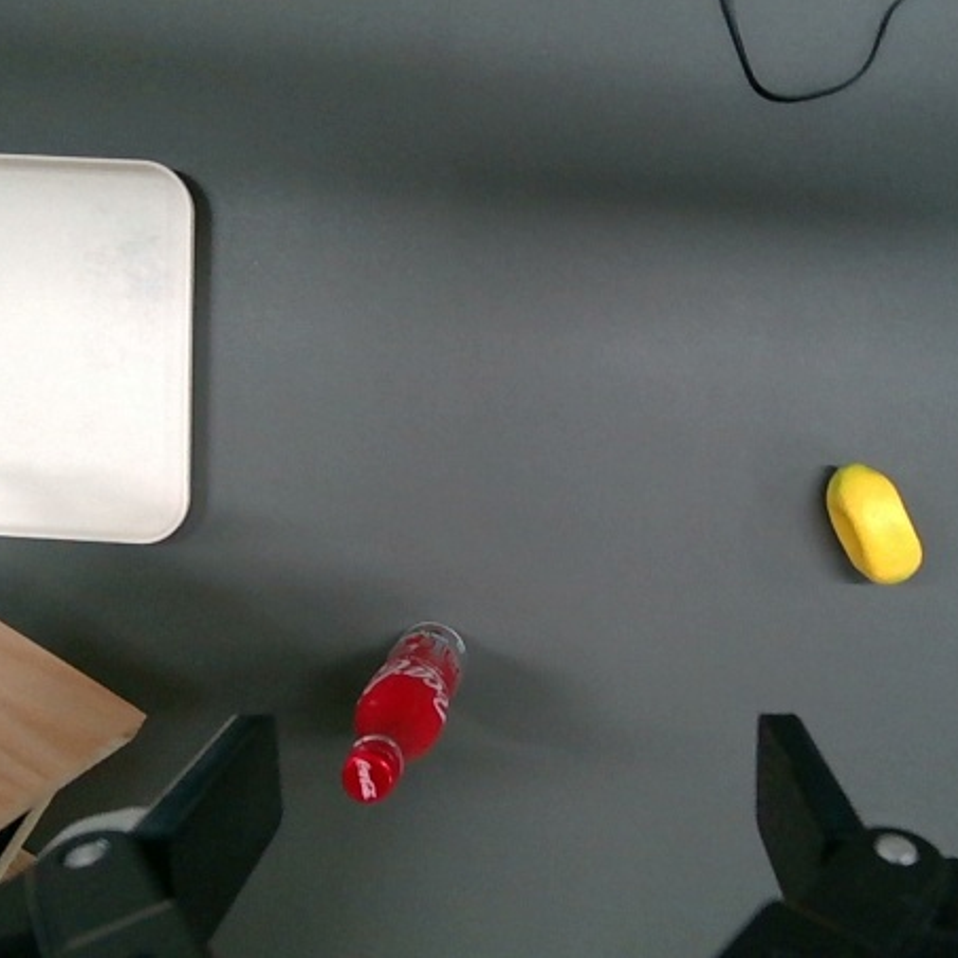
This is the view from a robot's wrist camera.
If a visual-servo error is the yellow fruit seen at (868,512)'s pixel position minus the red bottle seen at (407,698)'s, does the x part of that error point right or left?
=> right
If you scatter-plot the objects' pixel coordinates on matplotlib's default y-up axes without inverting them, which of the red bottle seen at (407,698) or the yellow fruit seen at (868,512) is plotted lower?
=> the yellow fruit
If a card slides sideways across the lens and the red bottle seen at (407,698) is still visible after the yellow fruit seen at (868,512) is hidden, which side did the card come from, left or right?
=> right
